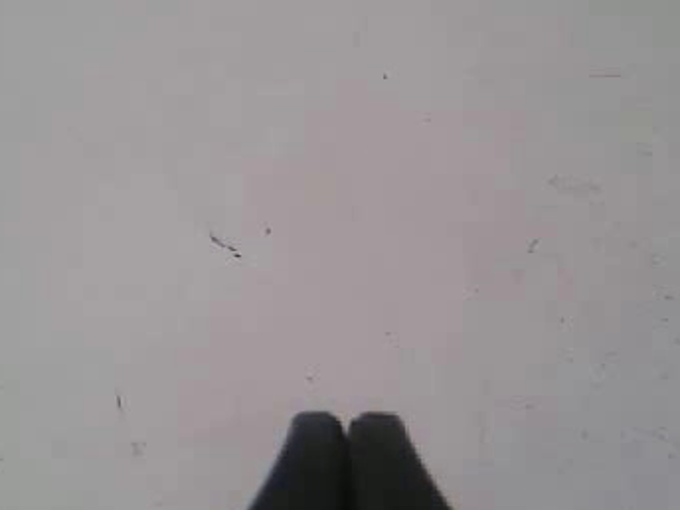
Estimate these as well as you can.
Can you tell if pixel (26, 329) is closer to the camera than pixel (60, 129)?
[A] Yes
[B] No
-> A
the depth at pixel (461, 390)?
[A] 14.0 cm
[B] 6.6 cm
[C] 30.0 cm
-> C
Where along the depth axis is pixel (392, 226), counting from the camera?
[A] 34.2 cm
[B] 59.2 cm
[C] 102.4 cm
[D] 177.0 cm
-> A
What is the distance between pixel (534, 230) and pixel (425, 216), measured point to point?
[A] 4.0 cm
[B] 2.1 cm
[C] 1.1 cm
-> A
